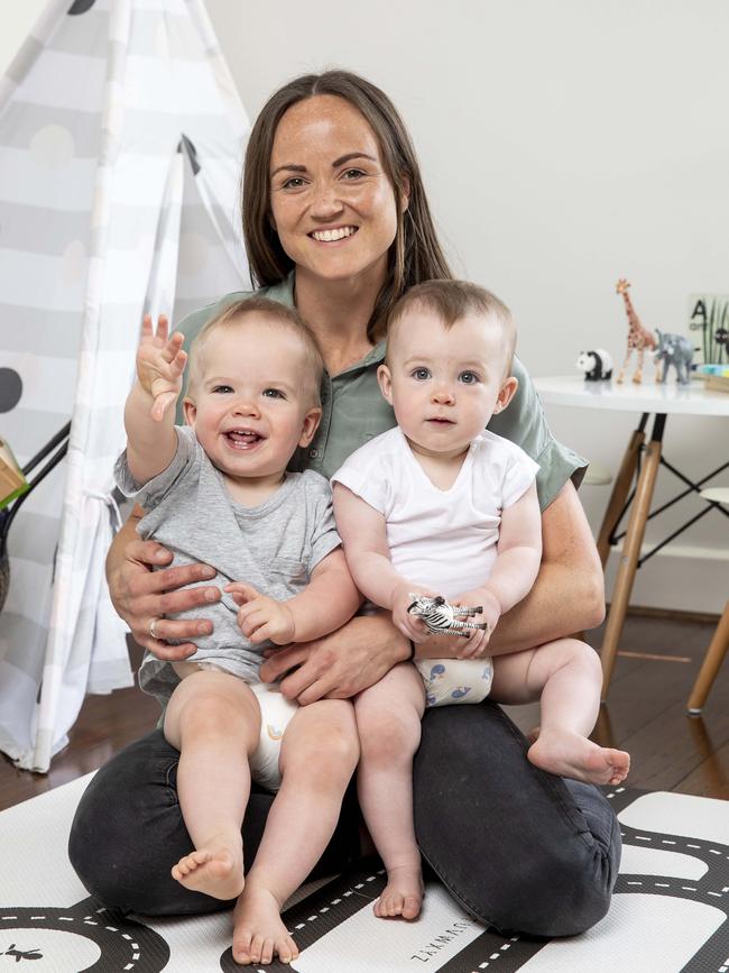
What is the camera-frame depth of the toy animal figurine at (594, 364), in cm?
301.6
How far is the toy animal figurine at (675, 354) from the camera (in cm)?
293.6
